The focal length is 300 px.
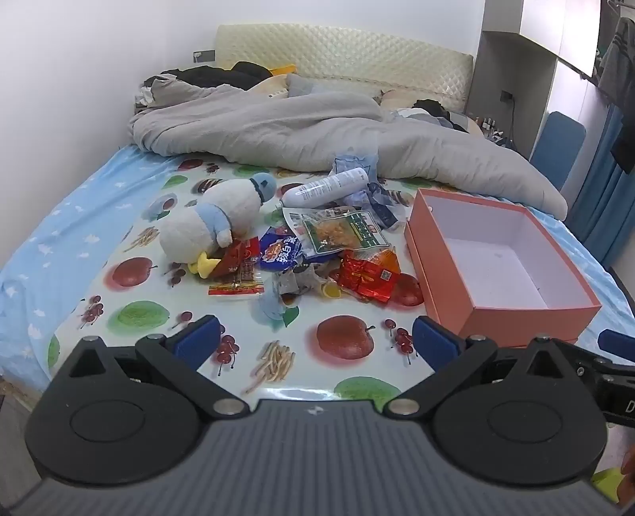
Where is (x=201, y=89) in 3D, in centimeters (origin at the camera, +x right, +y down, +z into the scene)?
(-49.4, -67.2, 106.0)

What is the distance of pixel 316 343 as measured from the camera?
41.4 centimetres

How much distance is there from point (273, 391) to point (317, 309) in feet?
0.540

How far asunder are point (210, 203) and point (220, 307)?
19.5 cm

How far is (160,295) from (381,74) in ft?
6.355

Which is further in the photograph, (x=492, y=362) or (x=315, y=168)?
(x=315, y=168)

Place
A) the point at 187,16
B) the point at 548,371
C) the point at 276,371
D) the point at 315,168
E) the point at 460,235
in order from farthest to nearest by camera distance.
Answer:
the point at 187,16 > the point at 315,168 > the point at 460,235 > the point at 276,371 > the point at 548,371

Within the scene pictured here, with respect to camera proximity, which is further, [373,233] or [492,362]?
[373,233]

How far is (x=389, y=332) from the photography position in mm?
439

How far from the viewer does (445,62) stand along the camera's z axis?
5.416 ft

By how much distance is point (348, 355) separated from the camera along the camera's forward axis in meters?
0.399

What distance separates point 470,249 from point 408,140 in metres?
0.406

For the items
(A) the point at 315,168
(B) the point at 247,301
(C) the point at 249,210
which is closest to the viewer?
(B) the point at 247,301

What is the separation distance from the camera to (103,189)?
704mm

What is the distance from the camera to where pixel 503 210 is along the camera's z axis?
603 mm

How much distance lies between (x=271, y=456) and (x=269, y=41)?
2148 millimetres

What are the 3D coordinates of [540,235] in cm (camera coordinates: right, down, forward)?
(50.0, -3.0, 53.5)

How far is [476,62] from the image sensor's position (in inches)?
63.74

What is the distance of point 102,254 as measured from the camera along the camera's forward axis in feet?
1.678

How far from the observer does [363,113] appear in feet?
3.244

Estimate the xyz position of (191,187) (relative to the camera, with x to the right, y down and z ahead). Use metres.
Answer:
(-0.345, -0.167, 0.749)

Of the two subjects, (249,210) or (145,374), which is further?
(249,210)

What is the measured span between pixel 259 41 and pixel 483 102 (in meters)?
1.680
